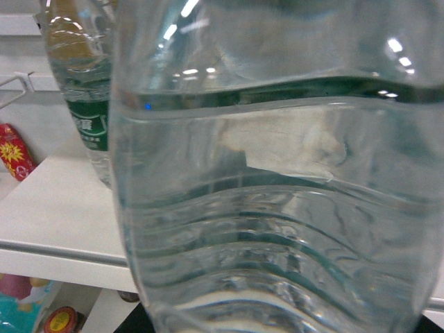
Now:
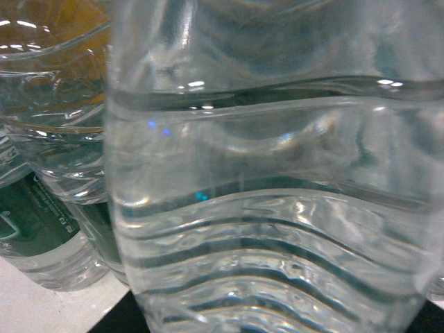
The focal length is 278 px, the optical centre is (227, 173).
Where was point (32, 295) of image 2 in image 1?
[87, 191]
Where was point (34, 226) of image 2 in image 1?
[104, 127]
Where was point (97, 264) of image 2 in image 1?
hidden
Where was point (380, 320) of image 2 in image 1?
on the gripper
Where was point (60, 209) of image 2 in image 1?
hidden
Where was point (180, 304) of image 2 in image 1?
on the gripper
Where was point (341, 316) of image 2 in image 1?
on the gripper
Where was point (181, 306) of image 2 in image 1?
on the gripper
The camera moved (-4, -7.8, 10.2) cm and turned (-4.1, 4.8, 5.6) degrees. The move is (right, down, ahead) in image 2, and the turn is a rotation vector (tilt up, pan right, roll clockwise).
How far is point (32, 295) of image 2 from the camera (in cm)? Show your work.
Match in image 1: (87, 191)
Lens distortion: small
Without the rotation = (87, 191) rotated by (4.1, -4.8, -5.6) degrees = (59, 187)
Shift in y = 187 - 295 = -108 px
Pixels from centre = 187 - 173 = 14 px
Depth = (focal length · move down - pixels from centre · move ahead) / shift = (278 · (-7.8) - 14 · 10.2) / (-108) = (-2168.4 - 142.8) / (-108) = -2311.2 / (-108) = 21.4 cm
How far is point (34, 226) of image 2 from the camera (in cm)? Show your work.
Match in image 1: (104, 127)
Lens distortion: small
Without the rotation = (104, 127) rotated by (4.1, -4.8, -5.6) degrees = (68, 118)
Shift in y = 118 - 226 = -108 px
Pixels from centre = 118 - 173 = -55 px
Depth = (focal length · move down - pixels from centre · move ahead) / shift = (278 · (-7.8) - (-55) · 10.2) / (-108) = (-2168.4 - (-561)) / (-108) = -1607.4 / (-108) = 14.9 cm
